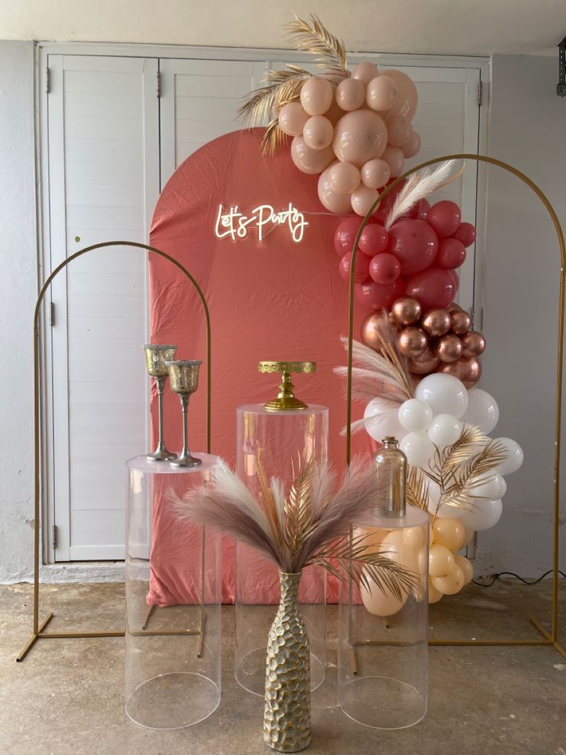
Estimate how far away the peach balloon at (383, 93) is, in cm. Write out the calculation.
Edges: (381, 74), (381, 112)
Physical size ≈ 14.8 cm
Size in pixels = 112 - 74 = 38 px
Focal length ≈ 620 px
Depth = focal length * physical size / size in pixels = 620 * 14.8 / 38 = 241.5 cm
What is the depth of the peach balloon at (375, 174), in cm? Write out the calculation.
Edges: (376, 159), (375, 189)
Physical size ≈ 12.2 cm
Size in pixels = sqrt((376 - 375)^2 + (189 - 159)^2) = 30 px
Depth = focal length * physical size / size in pixels = 620 * 12.2 / 30 = 252.1 cm
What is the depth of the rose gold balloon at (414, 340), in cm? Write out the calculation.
Edges: (412, 326), (412, 357)
Physical size ≈ 12.3 cm
Size in pixels = 357 - 326 = 31 px
Depth = focal length * physical size / size in pixels = 620 * 12.3 / 31 = 246.0 cm
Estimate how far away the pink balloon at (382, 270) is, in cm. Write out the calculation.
Edges: (368, 269), (400, 269)
Physical size ≈ 12.9 cm
Size in pixels = 400 - 368 = 32 px
Depth = focal length * physical size / size in pixels = 620 * 12.9 / 32 = 249.9 cm
